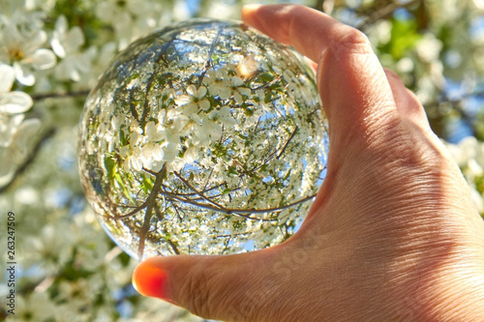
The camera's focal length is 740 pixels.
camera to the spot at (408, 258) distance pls 23.4 centimeters
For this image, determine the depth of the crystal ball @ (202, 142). 23.9 centimeters
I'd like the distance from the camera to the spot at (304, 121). 25.7 centimeters
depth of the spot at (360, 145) 25.2 centimeters
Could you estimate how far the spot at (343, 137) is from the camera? 25.6 centimeters
